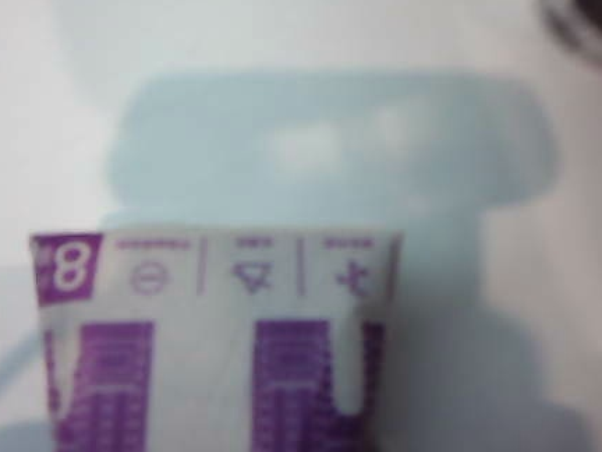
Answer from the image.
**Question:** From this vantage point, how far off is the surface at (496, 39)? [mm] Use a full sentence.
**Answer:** From the lens, the surface at (496, 39) is about 126 millimetres away.

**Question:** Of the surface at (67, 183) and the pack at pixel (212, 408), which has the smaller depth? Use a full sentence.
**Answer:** When the surface at (67, 183) and the pack at pixel (212, 408) are compared by distance to the camera, the closer is the pack at pixel (212, 408).

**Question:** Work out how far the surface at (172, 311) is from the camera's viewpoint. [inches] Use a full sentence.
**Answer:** The surface at (172, 311) lies at roughly 3.0 inches from the camera.

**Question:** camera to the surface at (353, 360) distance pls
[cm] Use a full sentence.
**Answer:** The camera is separated from the surface at (353, 360) by 7.9 centimetres.

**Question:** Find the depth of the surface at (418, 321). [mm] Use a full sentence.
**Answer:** In camera coordinates, the surface at (418, 321) has a depth of 117 millimetres.

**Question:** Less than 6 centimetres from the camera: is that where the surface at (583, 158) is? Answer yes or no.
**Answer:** No.

